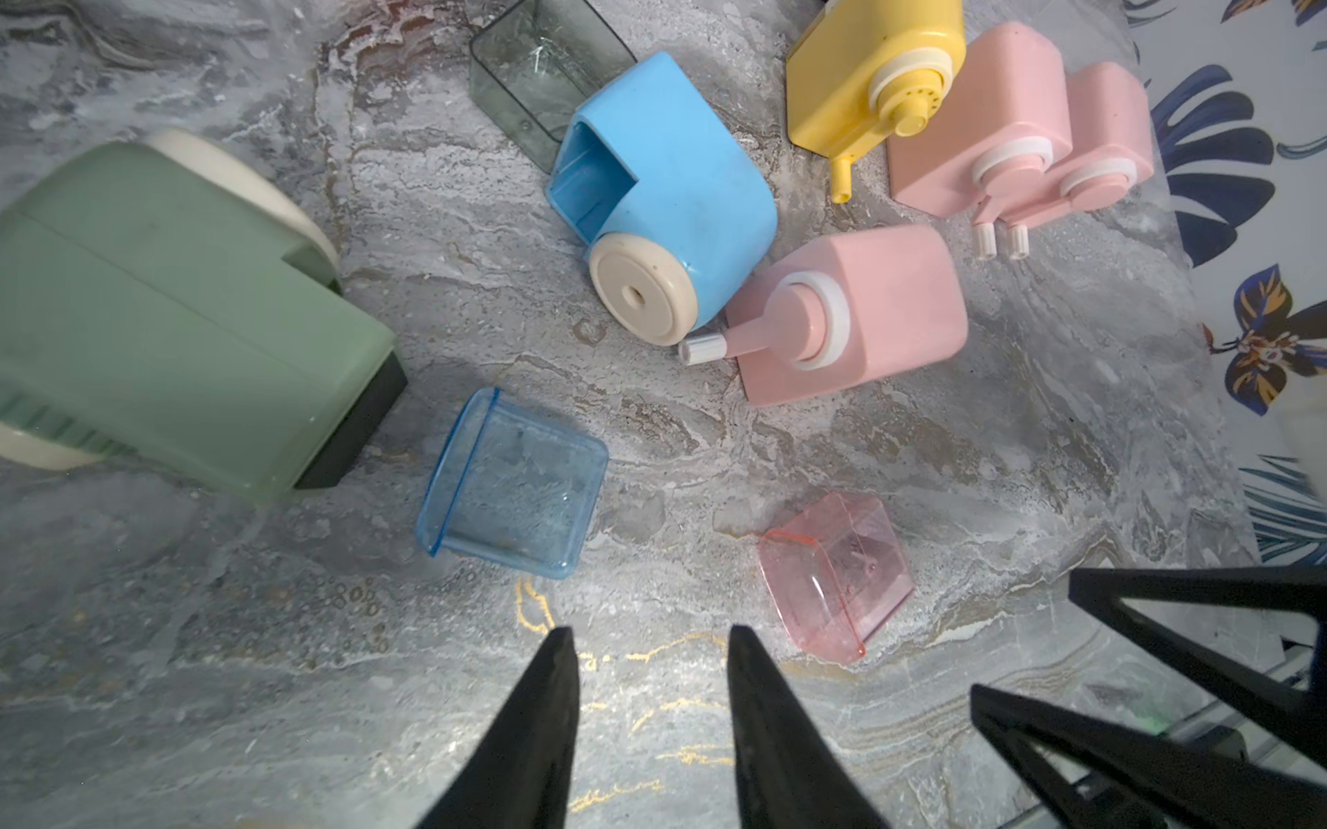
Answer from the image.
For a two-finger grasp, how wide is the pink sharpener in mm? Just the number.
52
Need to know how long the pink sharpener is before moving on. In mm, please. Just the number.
111
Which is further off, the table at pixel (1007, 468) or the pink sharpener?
table
